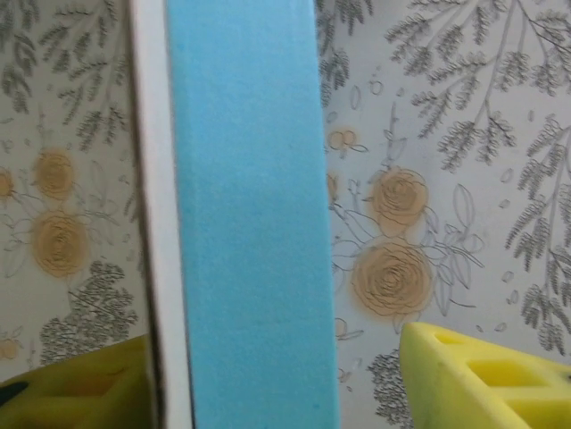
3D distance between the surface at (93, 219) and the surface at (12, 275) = 2.7 inches
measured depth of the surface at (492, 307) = 6.5 inches
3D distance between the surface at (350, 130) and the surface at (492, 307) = 4.4 inches
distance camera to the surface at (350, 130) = 6.9 inches
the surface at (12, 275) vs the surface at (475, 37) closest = The surface at (475, 37)
